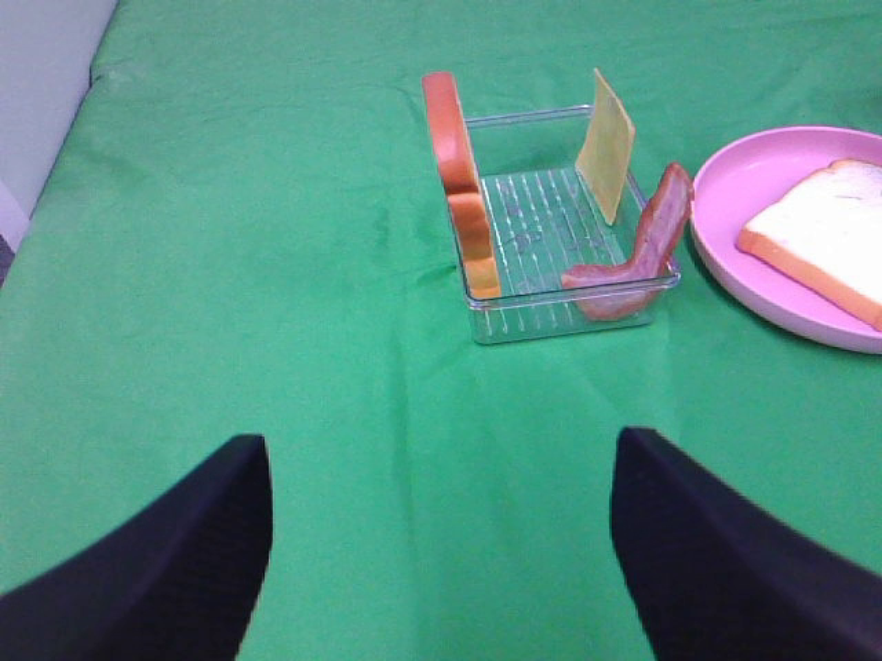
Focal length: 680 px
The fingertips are 24.5 centimeters off the table.
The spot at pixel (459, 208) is 9.1 centimeters above the table.
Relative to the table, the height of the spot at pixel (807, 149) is 2.0 centimeters.
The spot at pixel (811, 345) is 0.0 centimeters above the table.
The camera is 35.7 centimeters above the table.
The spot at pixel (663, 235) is 5.7 centimeters above the table.
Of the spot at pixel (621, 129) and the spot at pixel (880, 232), the spot at pixel (880, 232) is lower.
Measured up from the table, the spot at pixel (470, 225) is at 7.9 centimeters.
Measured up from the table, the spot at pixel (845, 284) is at 2.3 centimeters.
